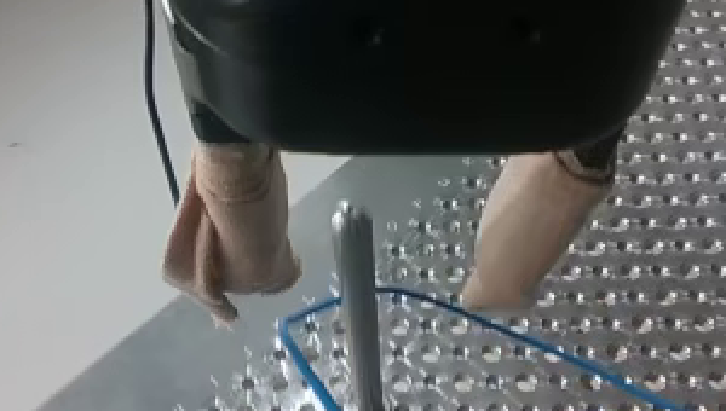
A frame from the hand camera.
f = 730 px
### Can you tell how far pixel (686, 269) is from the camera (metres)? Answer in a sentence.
The z-distance from the camera to pixel (686, 269) is 0.368 metres.

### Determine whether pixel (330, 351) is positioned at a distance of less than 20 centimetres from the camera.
No.

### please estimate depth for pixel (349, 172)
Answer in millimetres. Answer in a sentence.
Along the camera's viewing axis, pixel (349, 172) is 410 millimetres out.

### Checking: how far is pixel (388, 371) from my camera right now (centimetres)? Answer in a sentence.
The estimated depth of pixel (388, 371) from the camera is 34.2 centimetres.

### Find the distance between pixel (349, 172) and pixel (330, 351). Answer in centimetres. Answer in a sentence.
distance from pixel (349, 172) to pixel (330, 351) is roughly 10.8 centimetres

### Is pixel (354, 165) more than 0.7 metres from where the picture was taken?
No.

